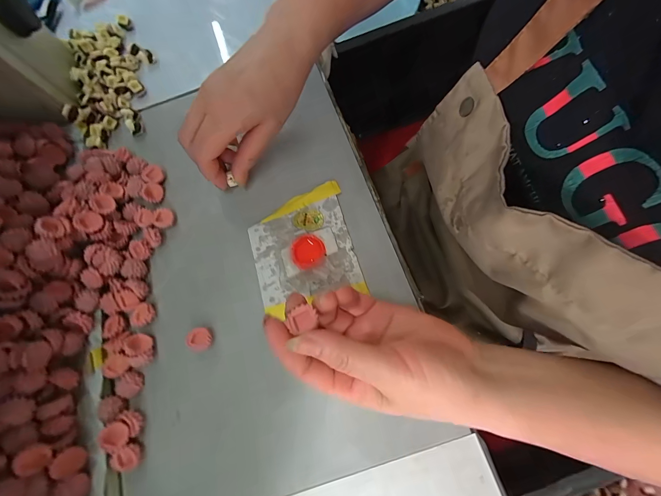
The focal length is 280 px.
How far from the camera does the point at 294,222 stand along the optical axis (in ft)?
0.867

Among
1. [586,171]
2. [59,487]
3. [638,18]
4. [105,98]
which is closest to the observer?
[638,18]

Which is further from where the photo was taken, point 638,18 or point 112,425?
point 112,425

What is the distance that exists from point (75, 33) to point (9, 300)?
0.344 m

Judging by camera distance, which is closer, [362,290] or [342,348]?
[342,348]

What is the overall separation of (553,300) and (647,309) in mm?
41

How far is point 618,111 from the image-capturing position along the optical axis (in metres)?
0.152

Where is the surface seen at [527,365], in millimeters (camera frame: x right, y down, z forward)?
(134, 80, 192)

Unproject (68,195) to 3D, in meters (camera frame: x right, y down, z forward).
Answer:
(-0.241, -0.048, 0.260)

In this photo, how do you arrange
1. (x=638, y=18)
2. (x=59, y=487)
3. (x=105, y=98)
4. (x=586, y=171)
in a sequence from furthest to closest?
(x=105, y=98) > (x=59, y=487) > (x=586, y=171) > (x=638, y=18)

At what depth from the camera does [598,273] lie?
15.0 cm

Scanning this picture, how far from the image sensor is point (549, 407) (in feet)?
0.565

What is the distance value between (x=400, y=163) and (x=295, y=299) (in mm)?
311

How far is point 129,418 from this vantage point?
22.2 cm

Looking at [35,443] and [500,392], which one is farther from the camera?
[35,443]

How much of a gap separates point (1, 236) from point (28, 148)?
11.0 centimetres

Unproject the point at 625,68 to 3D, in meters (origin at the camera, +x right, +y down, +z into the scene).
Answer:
(0.151, -0.091, 0.144)

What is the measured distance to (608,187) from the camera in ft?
0.528

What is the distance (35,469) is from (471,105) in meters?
0.406

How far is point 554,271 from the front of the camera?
0.570 feet

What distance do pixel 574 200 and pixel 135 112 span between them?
1.359 ft

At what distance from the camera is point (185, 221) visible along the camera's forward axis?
0.278 meters

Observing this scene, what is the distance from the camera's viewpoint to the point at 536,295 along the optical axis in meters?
0.191
